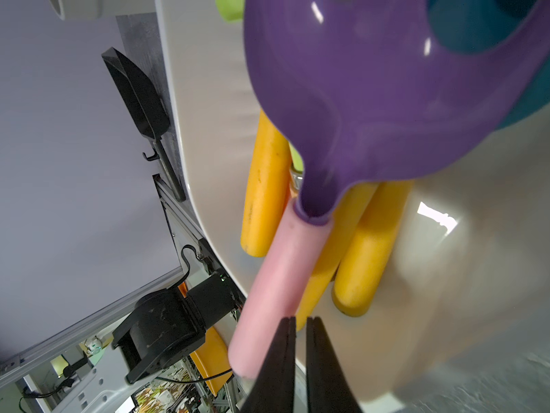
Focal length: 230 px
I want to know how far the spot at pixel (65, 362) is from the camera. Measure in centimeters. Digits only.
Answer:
69.6
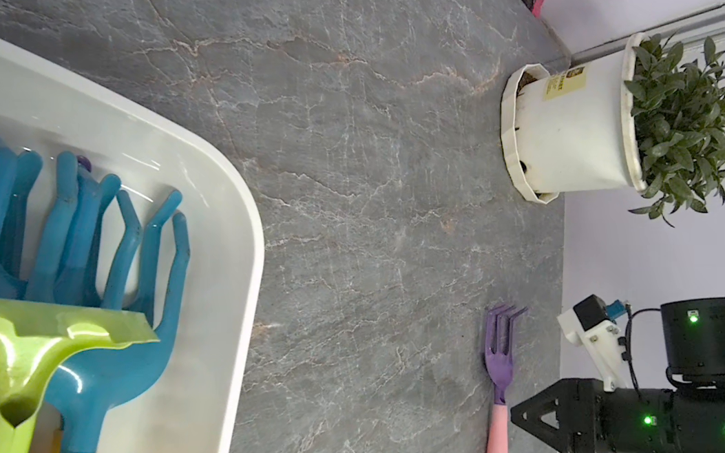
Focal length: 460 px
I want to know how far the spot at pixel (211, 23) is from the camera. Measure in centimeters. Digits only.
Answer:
30.5
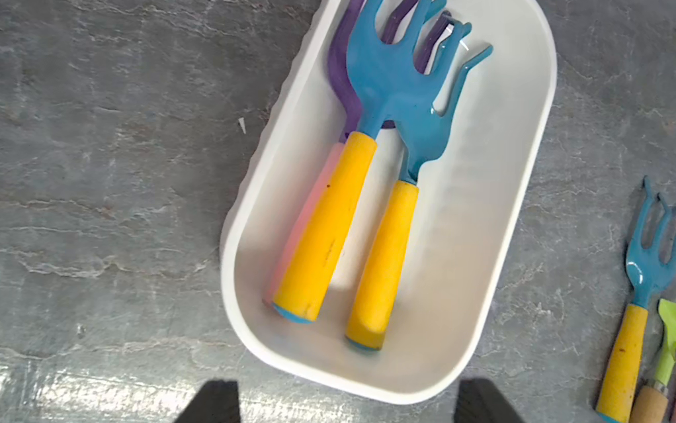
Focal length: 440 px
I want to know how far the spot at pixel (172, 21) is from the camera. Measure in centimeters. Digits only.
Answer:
24.2
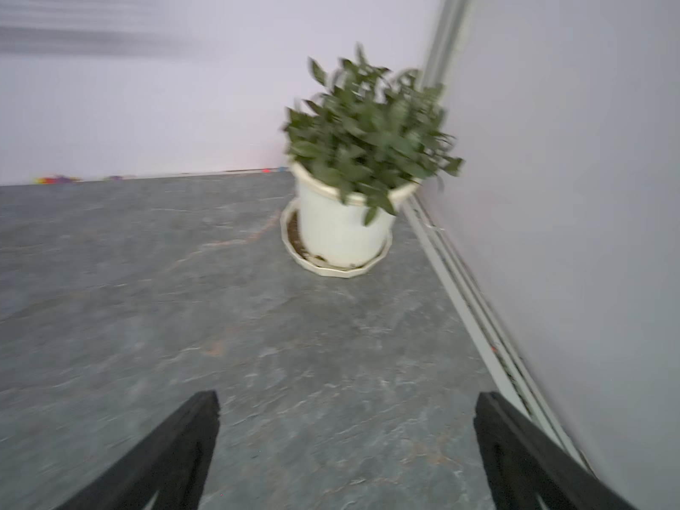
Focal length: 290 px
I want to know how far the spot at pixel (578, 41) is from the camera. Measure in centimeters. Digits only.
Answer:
29.5
